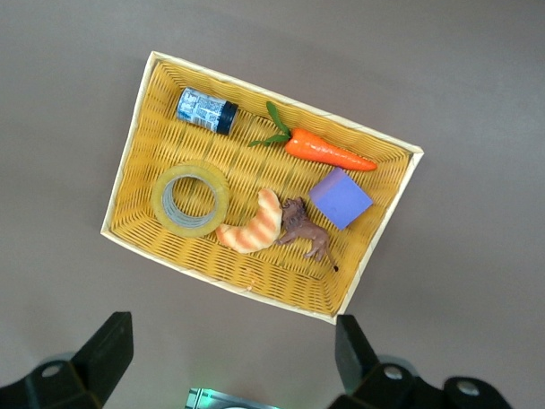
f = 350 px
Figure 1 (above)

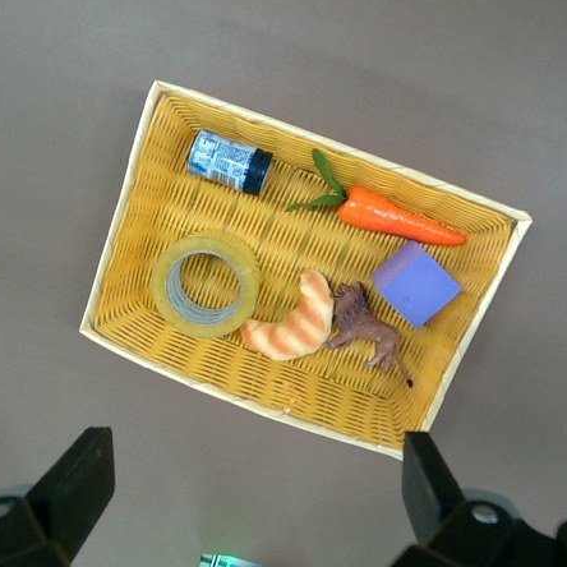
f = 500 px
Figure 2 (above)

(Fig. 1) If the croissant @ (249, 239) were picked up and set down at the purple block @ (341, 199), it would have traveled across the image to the right.
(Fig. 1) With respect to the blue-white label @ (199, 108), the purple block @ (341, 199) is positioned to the right in the frame.
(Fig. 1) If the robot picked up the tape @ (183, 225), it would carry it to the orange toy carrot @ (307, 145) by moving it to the right in the frame.
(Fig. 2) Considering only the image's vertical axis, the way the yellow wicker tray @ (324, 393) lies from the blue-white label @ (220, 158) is down.
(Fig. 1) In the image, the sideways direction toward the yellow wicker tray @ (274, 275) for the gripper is right.
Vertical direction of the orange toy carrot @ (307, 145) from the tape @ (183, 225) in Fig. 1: up
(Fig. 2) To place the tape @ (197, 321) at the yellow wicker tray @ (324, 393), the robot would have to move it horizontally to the right in the image.
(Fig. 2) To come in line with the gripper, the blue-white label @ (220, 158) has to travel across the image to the right.
